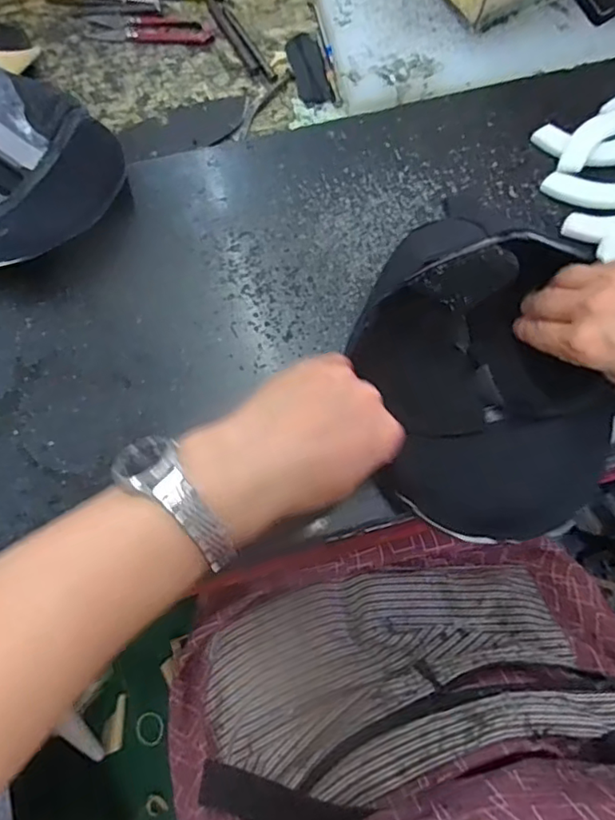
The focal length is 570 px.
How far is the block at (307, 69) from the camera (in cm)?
49.9
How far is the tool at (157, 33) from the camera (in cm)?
51.2
